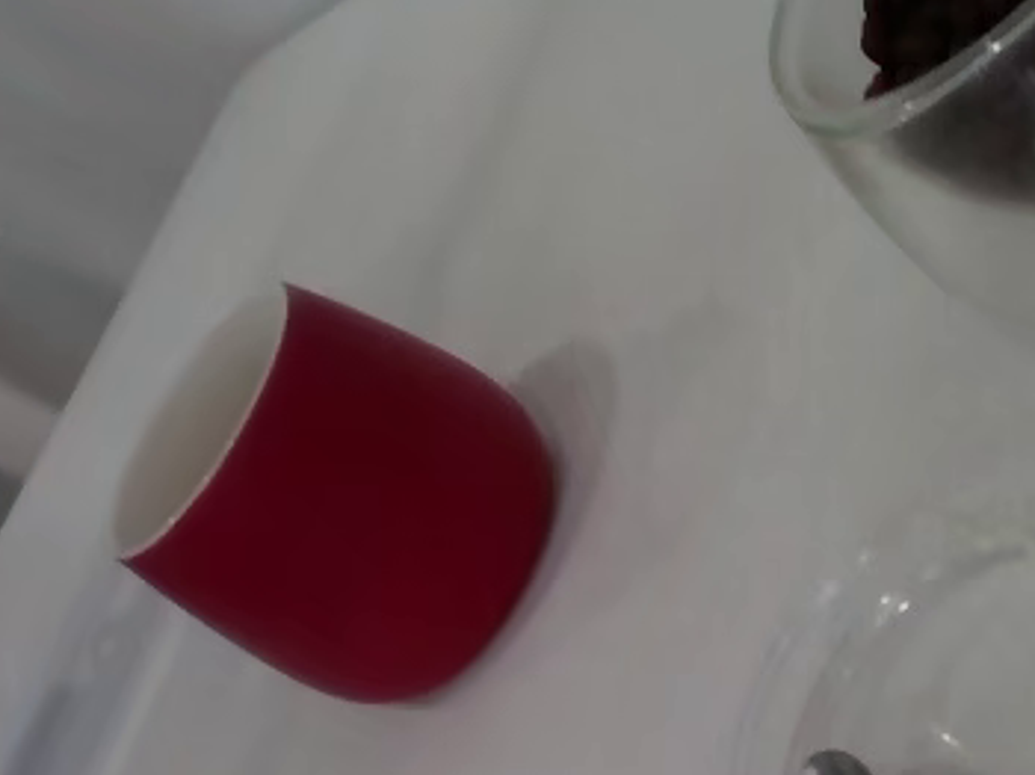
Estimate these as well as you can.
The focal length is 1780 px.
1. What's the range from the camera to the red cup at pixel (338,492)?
About 42.1 cm
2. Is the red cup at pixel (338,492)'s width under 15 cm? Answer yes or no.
Yes
